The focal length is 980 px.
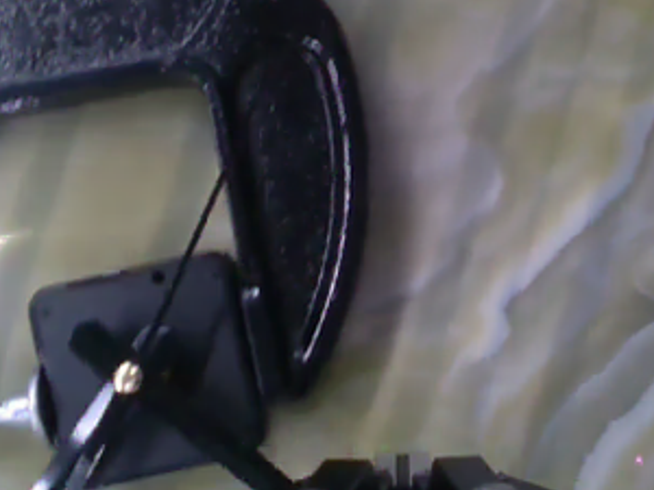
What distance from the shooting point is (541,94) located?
0.278 metres

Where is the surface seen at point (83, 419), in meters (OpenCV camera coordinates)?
(-0.060, 0.043, 0.255)

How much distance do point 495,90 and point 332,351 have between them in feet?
0.288

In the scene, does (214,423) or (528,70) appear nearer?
(214,423)

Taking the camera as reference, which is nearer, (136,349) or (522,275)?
(136,349)

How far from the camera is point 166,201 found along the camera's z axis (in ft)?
0.934

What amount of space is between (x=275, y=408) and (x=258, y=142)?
0.246ft

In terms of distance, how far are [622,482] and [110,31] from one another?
189 mm

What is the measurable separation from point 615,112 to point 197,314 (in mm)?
130

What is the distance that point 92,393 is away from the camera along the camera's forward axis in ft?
0.846

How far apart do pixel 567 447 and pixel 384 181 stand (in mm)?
92

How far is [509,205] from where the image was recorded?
278mm

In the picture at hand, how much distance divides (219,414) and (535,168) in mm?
110

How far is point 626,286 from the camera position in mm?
276

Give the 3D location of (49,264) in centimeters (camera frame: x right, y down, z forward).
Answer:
(-7.7, 0.5, 28.6)

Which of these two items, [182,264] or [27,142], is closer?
[182,264]

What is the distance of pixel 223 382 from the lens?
25.8cm

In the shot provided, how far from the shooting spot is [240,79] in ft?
0.877

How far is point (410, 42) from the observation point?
0.281m

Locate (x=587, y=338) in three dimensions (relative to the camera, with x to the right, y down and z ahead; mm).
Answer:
(74, 27, 277)

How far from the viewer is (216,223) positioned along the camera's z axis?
0.930ft
